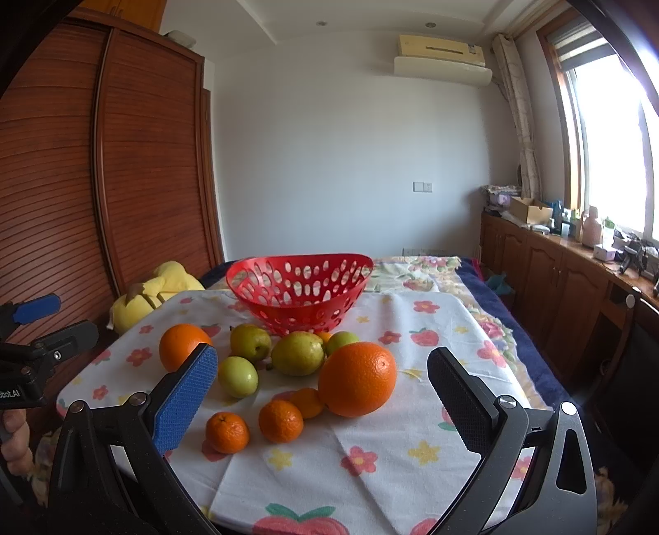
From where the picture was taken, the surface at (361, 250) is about 2.30 m away.
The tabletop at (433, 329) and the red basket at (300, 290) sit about 0.27 m from each other.
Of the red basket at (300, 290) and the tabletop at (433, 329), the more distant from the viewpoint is the red basket.
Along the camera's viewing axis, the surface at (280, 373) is 0.32 m out.
